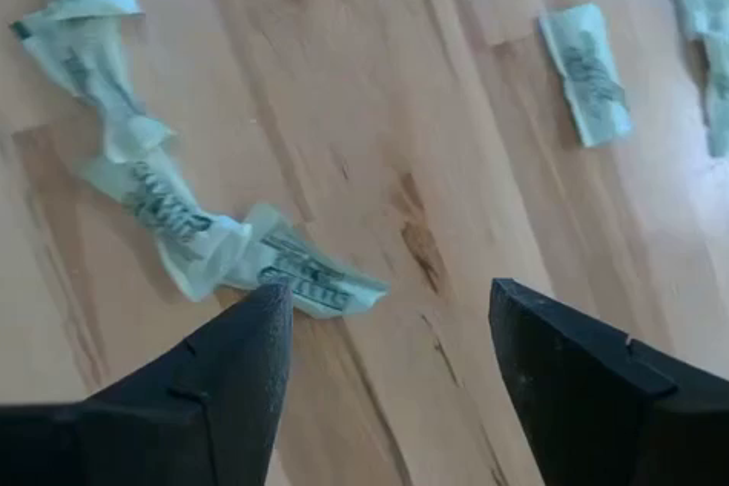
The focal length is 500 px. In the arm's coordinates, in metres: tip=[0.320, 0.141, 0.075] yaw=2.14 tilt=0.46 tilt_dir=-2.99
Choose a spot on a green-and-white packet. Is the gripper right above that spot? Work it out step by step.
Green-and-white packet: at (333, 288)
Where the gripper would land: (335, 273)
Error right in the picture: about -0.001 m
Error up in the picture: about -0.005 m
Picture right, in the arm's axes = (cos(yaw), sin(yaw)) = (cos(2.14), sin(2.14)) = (-0.539, 0.842)
Picture up, in the arm's axes = (-sin(yaw), cos(yaw)) = (-0.842, -0.539)
Move = error right * picture right + error up * picture up = -0.001 * (-0.539, 0.842) + (-0.005) * (-0.842, -0.539) = (0.005, 0.002) m
New position = tip + move = (0.320, 0.141) + (0.005, 0.002) = (0.325, 0.143) m
Length of the move = sqrt(0.005^2 + 0.002^2) = 0.005 m
Lined up (within 0.02 m)? 0.005 < 0.02, so yes
